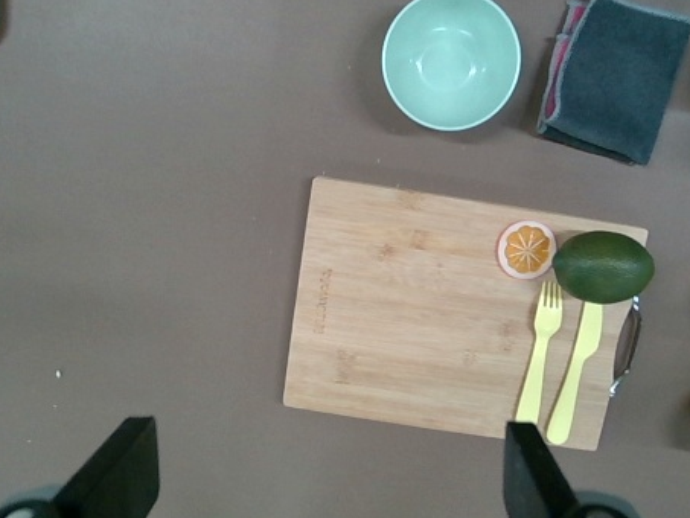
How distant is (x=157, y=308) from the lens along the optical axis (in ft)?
2.04

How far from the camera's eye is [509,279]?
57.3cm

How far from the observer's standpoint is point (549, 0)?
52.7 cm

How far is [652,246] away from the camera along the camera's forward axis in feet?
1.87

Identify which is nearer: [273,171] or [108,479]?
[108,479]

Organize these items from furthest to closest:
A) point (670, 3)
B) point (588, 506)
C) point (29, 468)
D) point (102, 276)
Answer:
point (29, 468) > point (102, 276) > point (670, 3) > point (588, 506)

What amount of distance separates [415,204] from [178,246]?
0.24 m

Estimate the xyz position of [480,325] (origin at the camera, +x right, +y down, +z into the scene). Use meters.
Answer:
(0.135, 0.065, 0.586)

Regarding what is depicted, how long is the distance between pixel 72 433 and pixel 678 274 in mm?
655

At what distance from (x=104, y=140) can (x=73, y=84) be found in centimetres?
6.1

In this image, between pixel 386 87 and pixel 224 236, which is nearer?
pixel 386 87

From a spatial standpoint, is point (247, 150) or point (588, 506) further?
point (247, 150)

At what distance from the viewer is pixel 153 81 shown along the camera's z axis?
0.57m

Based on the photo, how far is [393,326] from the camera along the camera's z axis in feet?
1.95

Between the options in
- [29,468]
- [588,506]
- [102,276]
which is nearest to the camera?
[588,506]

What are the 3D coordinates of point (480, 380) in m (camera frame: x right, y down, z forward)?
(0.138, 0.122, 0.600)

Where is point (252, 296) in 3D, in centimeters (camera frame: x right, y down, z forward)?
(-9.4, 3.7, 61.0)

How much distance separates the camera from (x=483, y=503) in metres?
0.64

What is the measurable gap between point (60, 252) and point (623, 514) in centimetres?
61.3

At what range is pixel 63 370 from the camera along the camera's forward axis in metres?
0.64

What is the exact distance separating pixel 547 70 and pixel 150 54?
382 millimetres

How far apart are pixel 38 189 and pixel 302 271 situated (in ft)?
0.91

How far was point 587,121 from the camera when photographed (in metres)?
0.52
